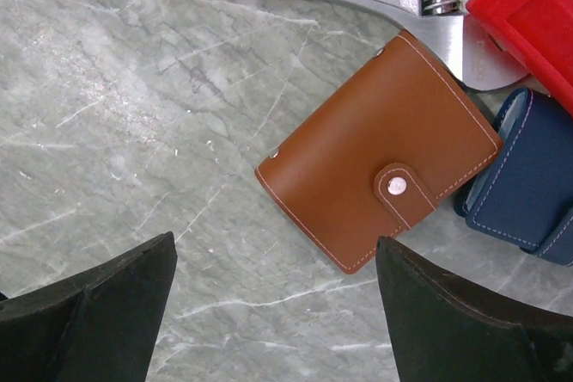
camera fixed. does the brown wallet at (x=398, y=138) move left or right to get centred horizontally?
left
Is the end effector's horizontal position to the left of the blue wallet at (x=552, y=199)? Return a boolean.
True
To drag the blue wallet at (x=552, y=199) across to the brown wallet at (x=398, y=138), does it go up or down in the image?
up
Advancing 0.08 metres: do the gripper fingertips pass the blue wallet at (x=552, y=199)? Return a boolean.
True
